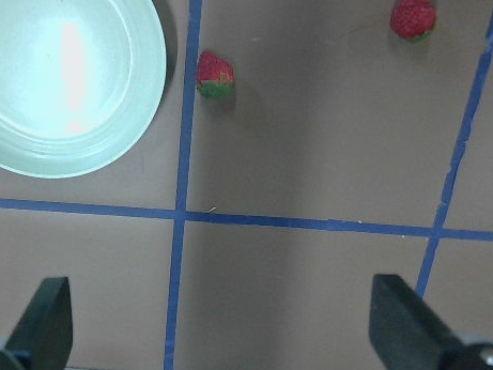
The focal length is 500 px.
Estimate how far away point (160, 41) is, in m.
0.386
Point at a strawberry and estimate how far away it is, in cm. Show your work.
Position in the image: (414, 15)
Endpoints: (395, 5), (431, 30)
Apparent span = √((431 − 395)² + (30 − 5)²) = 44 px
Physical span ≈ 3.2 cm
Depth = focal length × physical span ÷ apparent span = 500 × 3.2 ÷ 44 = 36.4 cm
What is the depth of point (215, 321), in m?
0.502
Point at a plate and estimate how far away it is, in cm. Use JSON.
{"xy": [41, 48], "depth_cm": 40.5}
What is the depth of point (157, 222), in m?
0.464
